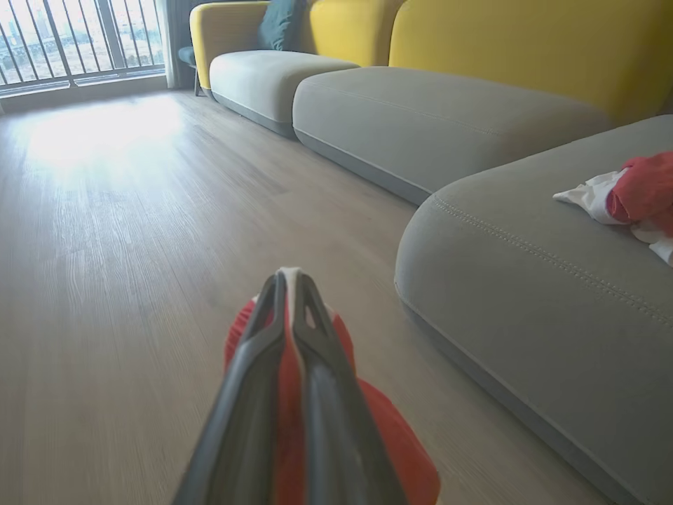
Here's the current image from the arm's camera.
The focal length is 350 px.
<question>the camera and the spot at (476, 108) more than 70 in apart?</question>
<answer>No.</answer>
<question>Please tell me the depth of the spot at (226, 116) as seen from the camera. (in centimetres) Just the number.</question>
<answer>227.3</answer>
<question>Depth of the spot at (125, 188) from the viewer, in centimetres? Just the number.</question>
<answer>138.5</answer>
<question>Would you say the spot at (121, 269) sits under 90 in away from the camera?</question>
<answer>Yes.</answer>
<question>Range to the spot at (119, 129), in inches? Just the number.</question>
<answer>81.5</answer>
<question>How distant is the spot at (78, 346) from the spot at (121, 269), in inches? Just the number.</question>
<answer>11.1</answer>
